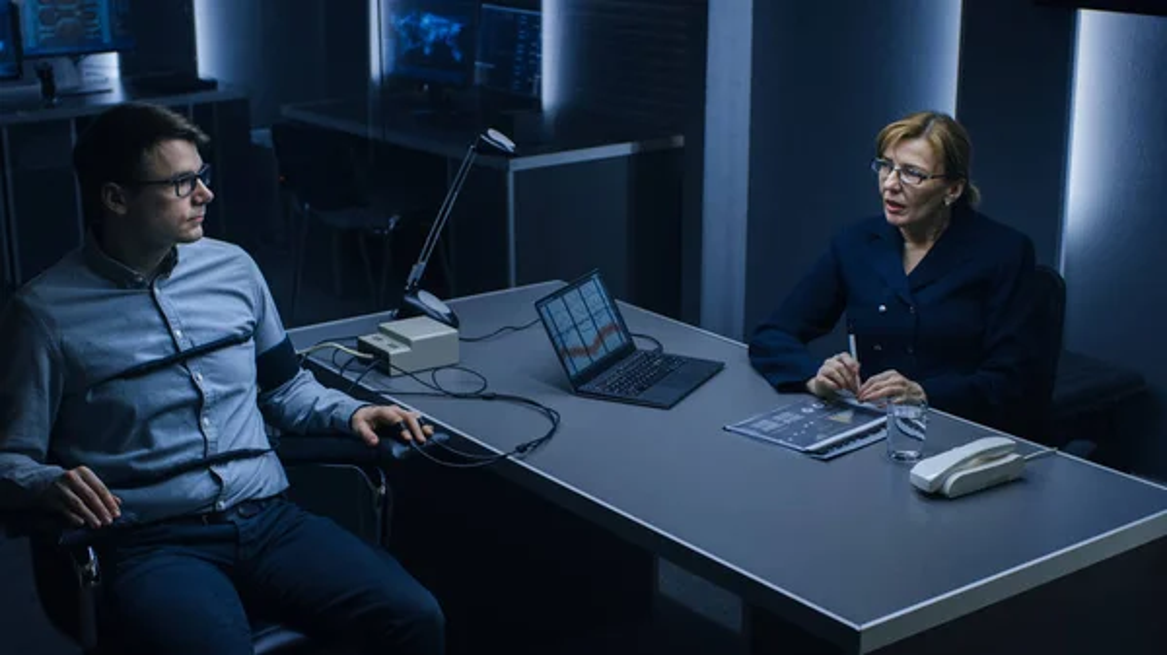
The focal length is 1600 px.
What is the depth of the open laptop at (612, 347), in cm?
309.8
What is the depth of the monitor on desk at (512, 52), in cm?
541.0
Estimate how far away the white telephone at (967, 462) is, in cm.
250.4
